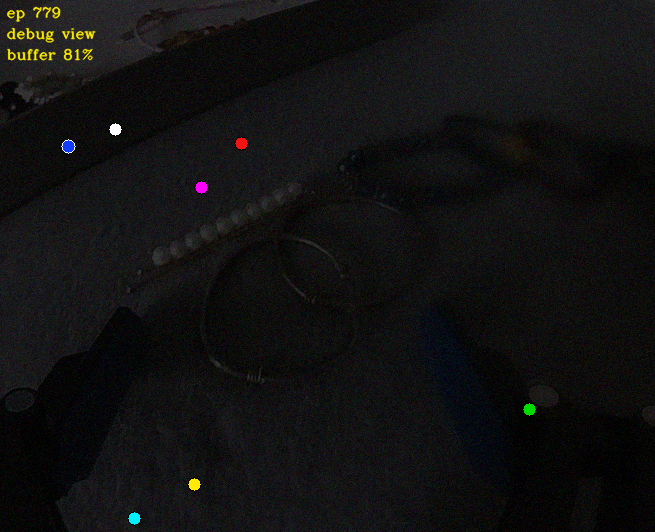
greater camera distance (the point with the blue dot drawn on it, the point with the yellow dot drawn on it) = the point with the blue dot drawn on it
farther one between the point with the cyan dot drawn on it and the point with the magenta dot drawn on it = the point with the magenta dot drawn on it
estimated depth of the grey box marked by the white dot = 14 cm
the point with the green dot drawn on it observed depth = 7 cm
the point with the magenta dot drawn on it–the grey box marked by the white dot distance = 4 cm
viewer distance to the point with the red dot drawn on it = 16 cm
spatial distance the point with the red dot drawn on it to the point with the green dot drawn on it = 14 cm
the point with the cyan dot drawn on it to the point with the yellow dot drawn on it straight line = 2 cm
